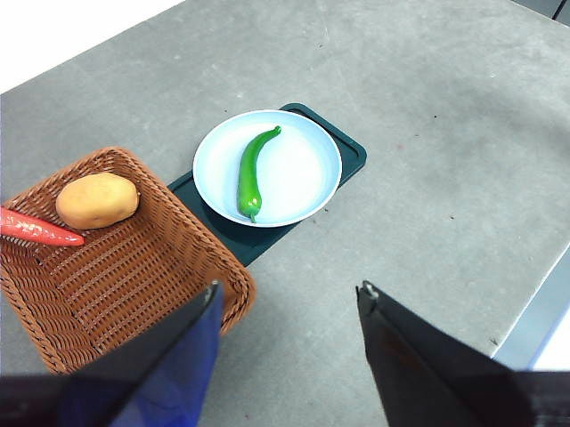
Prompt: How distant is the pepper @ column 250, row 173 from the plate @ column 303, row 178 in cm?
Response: It's about 7.6cm.

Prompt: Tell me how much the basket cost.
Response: Can't tell from the photo.

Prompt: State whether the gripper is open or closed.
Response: It's open.

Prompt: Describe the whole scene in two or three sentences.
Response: A brown wicker basket holding a yellowish-tan, potato-like item and a red, pointed item sits on a mottled grey surface. Beside it, a green chili pepper lies on a round, pale plate that rests on a dark green tray. Two dark gripper fingers reach in from the bottom edge of the photo.

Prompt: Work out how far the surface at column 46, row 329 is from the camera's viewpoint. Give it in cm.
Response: I'd estimate 39.9cm.

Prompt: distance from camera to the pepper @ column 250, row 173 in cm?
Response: 54.8cm, roughly.

